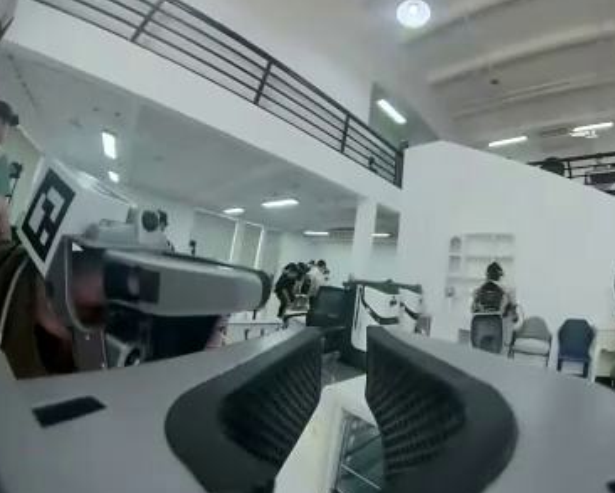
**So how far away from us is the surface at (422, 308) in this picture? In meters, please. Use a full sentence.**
The range from the camera to the surface at (422, 308) is 3.47 m.

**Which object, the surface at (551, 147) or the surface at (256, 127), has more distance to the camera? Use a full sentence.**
Comparing the surface at (256, 127) and the surface at (551, 147), the more distant object is the surface at (551, 147).

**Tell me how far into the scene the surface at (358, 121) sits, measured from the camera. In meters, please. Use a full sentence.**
The surface at (358, 121) has a depth from the camera of 3.72 m.

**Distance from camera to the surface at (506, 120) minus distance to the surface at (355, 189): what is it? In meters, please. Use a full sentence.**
The range offset of the surface at (506, 120) beyond the surface at (355, 189) is 1.45 m.

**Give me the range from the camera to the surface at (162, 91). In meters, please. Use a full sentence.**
The camera is separated from the surface at (162, 91) by 1.97 m.

